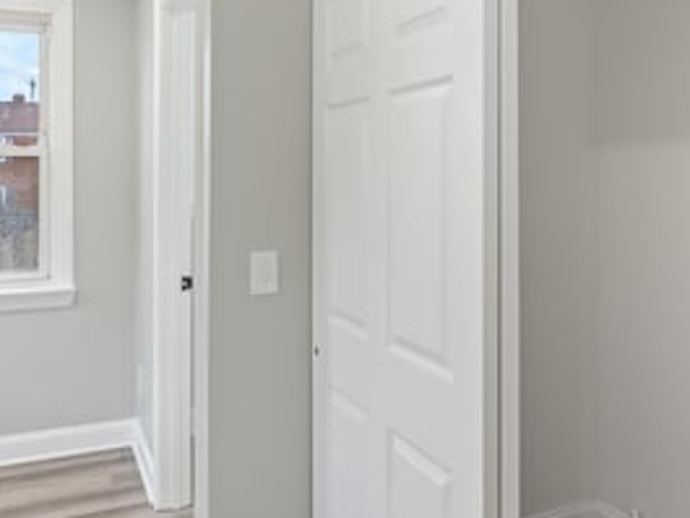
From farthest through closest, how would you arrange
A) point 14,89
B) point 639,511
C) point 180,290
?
1. point 14,89
2. point 180,290
3. point 639,511

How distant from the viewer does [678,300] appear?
227 cm

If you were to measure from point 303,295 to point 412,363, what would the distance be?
2.06ft

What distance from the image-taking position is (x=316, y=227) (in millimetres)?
2077

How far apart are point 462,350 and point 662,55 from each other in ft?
4.92

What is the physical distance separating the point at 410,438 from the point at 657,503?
132 centimetres

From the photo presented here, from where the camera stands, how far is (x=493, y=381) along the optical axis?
133cm

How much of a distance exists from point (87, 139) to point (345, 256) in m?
2.22

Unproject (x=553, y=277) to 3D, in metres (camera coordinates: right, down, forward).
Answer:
(0.79, 0.06, 2.53)

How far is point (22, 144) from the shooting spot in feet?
11.7

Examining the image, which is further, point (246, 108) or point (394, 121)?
point (246, 108)

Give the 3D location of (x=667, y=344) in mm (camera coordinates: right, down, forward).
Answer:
(1121, 290, 2317)

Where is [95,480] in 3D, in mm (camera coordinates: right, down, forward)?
(-1124, 995, 3427)

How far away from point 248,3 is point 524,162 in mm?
1127

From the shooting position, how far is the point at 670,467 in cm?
234

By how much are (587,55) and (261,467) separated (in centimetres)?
185

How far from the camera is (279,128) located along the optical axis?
2040mm

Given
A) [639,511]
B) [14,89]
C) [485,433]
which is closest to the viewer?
[485,433]

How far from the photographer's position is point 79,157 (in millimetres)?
3602

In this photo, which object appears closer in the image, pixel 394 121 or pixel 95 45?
pixel 394 121

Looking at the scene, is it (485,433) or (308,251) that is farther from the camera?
(308,251)

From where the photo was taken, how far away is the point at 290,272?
2112mm

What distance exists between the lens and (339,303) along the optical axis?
1.96m
